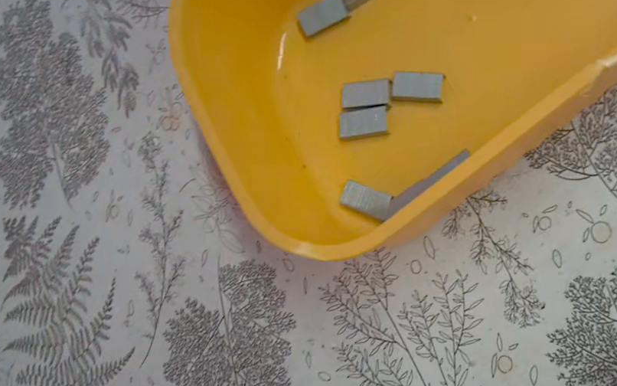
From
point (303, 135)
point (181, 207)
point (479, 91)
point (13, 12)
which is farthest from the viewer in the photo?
point (13, 12)

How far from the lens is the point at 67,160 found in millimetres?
399

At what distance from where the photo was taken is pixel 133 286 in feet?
1.153

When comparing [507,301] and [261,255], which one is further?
[261,255]

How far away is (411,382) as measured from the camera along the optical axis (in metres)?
0.244

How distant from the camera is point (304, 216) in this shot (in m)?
0.247

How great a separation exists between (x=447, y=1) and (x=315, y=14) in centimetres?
7.4

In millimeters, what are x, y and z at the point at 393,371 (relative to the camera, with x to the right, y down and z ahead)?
(43, 84, 250)

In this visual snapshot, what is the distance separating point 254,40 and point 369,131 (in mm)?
79

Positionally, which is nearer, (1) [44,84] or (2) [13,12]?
(1) [44,84]

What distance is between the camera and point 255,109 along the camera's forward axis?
28.3 cm

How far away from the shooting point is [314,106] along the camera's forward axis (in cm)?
29.6

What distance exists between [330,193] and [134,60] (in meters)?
0.175

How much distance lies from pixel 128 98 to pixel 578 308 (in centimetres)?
30.3

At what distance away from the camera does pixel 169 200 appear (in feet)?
1.139

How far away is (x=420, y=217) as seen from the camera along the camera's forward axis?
0.195 m

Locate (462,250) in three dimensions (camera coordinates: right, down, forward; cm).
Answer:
(7.5, 2.7, 24.0)
